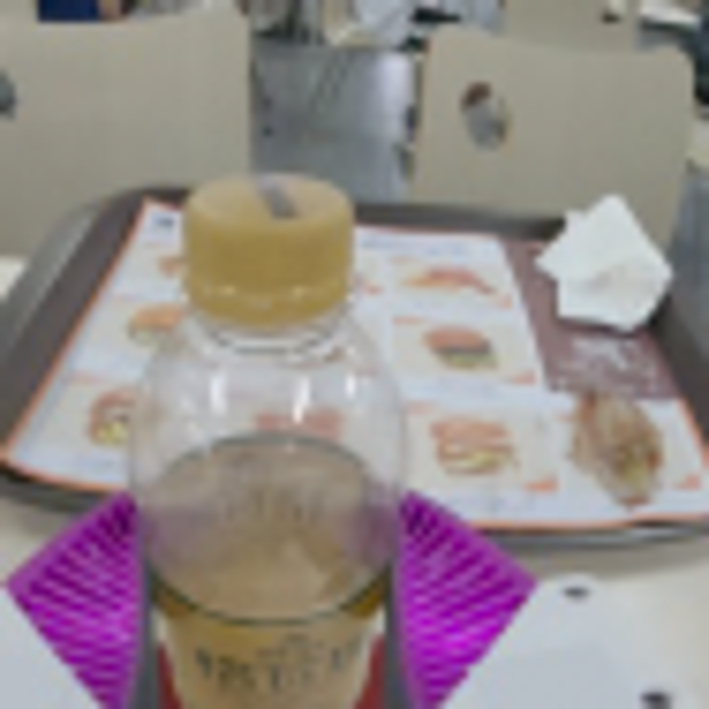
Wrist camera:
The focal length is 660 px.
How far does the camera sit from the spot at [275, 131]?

274.4 cm.

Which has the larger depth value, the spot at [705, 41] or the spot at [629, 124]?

The spot at [705, 41].

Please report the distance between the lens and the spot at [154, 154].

61.1 cm.

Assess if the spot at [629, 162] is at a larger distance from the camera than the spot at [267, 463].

Yes.

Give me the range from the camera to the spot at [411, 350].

37.3 cm.

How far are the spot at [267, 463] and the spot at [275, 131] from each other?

284.0 cm.

